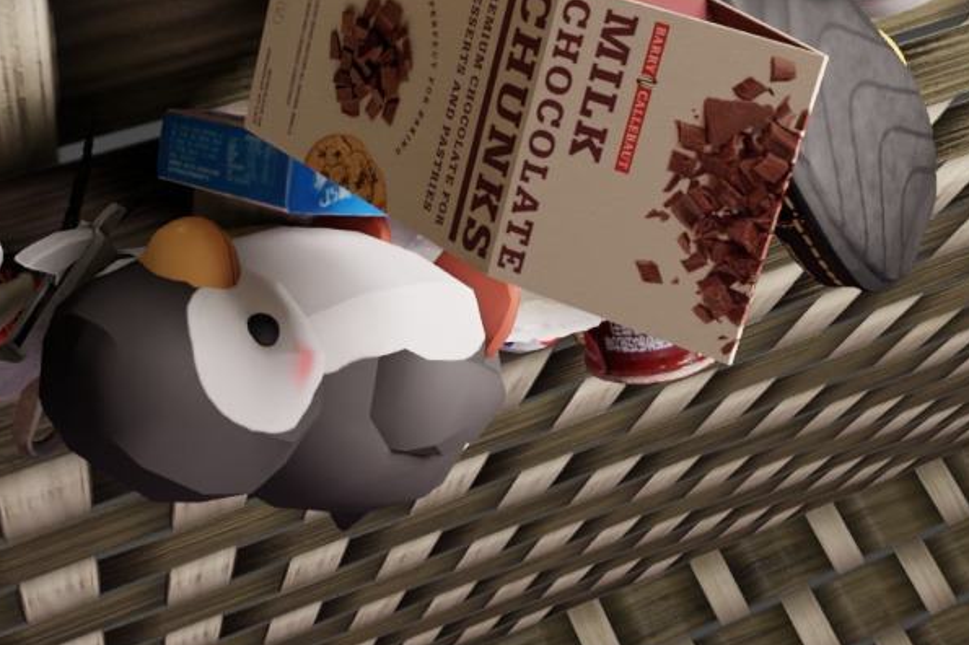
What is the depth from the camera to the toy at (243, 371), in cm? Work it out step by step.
Edge pixels: (42, 340), (503, 401)
Real span across the line of sight ≈ 18.5 cm
Span in pixels = √((503 - 42)² + (401 - 340)²) = 465 px
Focal length ≈ 1490 px
Depth = focal length × real span / span in pixels = 1490 × 18.5 / 465 = 59.3 cm
